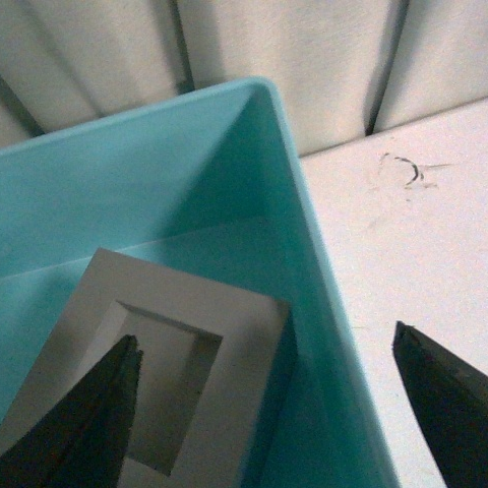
For alignment with the box at (185, 183), what lateral step should the arm take? Answer: left 2.6 cm
Along the gripper's axis, how far is the box at (185, 183) ahead of the jaws? Answer: 14.6 cm
